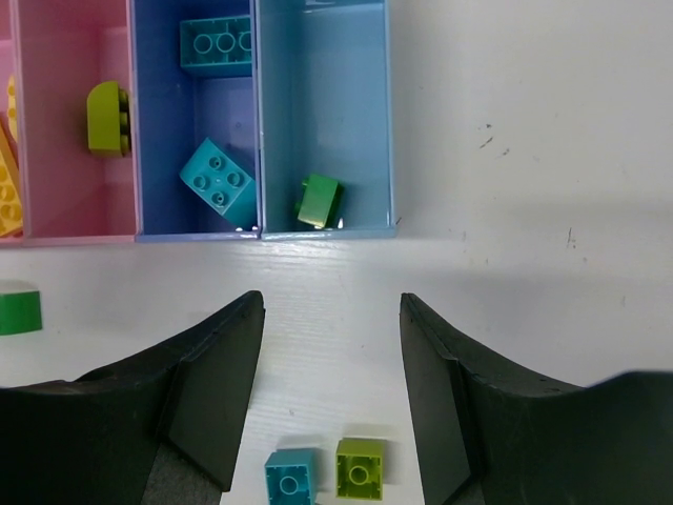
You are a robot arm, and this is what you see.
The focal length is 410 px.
<question>Which side of the frame should the arm head for if it wants to touch the blue-violet bin seen at (x=158, y=159): left or right?
A) left
B) right</question>
<answer>A</answer>
<question>Which side of the photo is the blue-violet bin seen at (x=158, y=159) on, left or right?
A) left
B) right</question>
<answer>A</answer>
